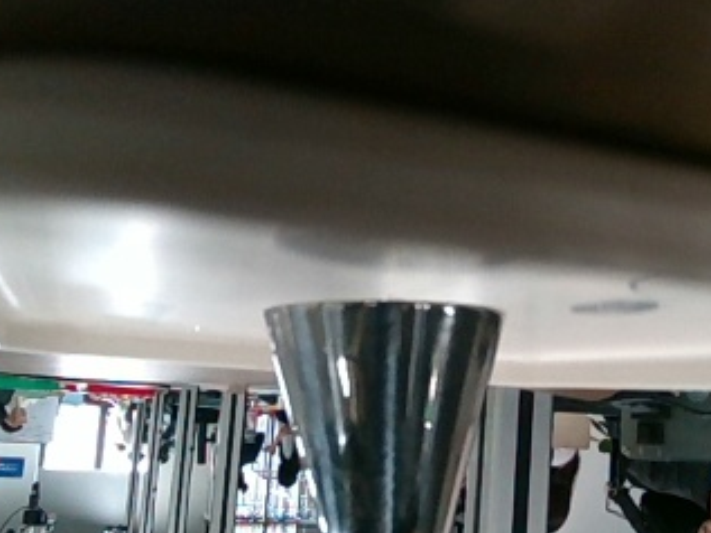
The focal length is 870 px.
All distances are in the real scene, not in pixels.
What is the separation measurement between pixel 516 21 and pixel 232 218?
27 millimetres

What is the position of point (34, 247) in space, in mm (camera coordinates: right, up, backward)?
(-34, 2, -95)

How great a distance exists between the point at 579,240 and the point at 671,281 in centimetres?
1.4

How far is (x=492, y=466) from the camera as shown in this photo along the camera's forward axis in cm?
52.9

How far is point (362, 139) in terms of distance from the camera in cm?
6.8

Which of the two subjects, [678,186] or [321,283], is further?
[321,283]

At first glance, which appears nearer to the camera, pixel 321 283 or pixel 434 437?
pixel 321 283

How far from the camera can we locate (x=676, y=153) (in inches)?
3.65

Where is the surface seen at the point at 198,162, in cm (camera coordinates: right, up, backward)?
(-1.2, 0.8, -6.7)

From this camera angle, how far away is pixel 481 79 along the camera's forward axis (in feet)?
0.255

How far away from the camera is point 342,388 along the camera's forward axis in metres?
0.127

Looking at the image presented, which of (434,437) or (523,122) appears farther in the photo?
(434,437)

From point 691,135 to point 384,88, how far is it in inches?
1.27

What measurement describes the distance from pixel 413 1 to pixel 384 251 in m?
0.021

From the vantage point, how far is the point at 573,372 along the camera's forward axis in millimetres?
295

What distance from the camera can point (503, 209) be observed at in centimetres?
7.1

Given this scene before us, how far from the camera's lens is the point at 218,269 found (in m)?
0.101

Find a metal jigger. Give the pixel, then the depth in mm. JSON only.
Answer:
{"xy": [384, 428], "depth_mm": 126}
